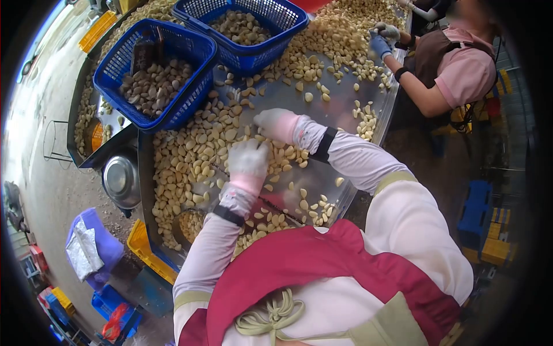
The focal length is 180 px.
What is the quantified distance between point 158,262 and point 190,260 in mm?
536

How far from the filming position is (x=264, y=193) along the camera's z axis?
1.915ft

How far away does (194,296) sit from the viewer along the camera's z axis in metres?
0.21

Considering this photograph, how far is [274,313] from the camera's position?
13.4 centimetres

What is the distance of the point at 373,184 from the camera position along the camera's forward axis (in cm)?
29.5

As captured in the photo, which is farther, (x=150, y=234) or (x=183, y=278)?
(x=150, y=234)

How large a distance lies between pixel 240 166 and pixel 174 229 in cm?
33.4

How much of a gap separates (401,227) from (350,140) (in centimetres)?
19.1

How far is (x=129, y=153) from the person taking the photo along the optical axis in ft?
1.35

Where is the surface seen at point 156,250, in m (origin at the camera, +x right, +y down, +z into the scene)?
(-0.325, 0.225, 0.386)

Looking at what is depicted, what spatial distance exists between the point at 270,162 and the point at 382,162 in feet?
0.89

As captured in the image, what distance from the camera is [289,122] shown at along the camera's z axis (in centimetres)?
36.6

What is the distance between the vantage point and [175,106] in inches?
10.72

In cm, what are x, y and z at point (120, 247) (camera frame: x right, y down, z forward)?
(-119.9, 60.2, 91.3)

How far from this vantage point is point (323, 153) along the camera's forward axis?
345mm

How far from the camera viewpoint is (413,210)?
187 millimetres

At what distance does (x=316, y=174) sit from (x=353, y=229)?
0.40 metres

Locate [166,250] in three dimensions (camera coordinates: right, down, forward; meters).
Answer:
(-0.310, 0.233, 0.418)

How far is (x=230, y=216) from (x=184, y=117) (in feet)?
0.83
